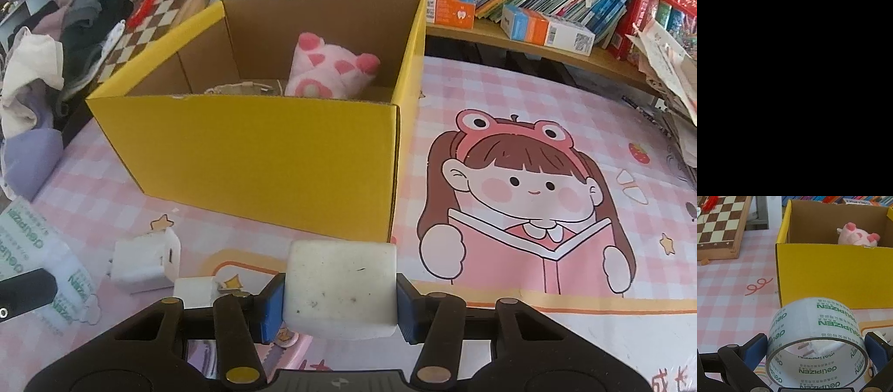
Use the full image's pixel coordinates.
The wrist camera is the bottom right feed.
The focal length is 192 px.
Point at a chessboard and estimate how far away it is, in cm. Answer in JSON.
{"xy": [721, 214], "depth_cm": 39.8}
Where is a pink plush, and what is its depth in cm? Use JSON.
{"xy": [856, 235], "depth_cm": 35.9}
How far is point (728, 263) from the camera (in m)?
0.388
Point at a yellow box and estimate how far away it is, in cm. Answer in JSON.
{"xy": [852, 271], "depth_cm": 25.5}
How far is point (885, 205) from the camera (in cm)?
55.3
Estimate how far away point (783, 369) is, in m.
0.142
